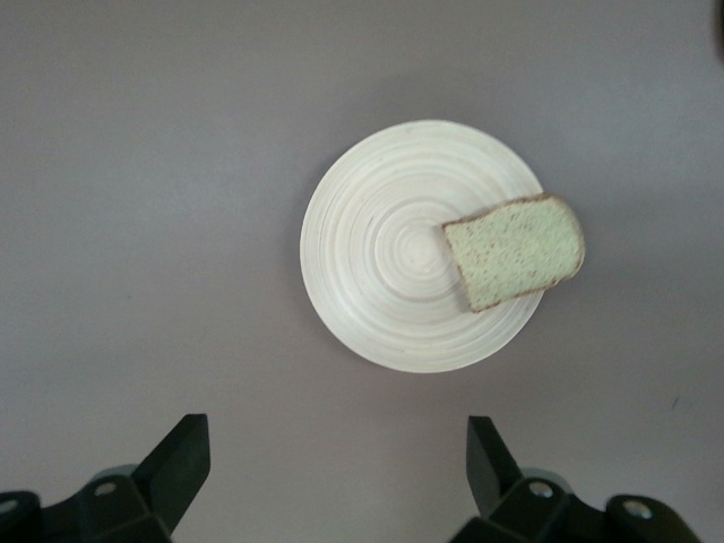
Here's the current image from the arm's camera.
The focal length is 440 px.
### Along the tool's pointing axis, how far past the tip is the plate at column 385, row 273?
The approach depth from the fingertips to the plate is about 39.8 centimetres.

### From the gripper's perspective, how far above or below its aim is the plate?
Looking through the wrist camera, the vertical separation between the gripper's forward line and the plate is 3.2 centimetres up.

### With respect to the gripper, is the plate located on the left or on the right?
The plate is positioned to the gripper's right.

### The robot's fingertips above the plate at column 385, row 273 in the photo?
No.

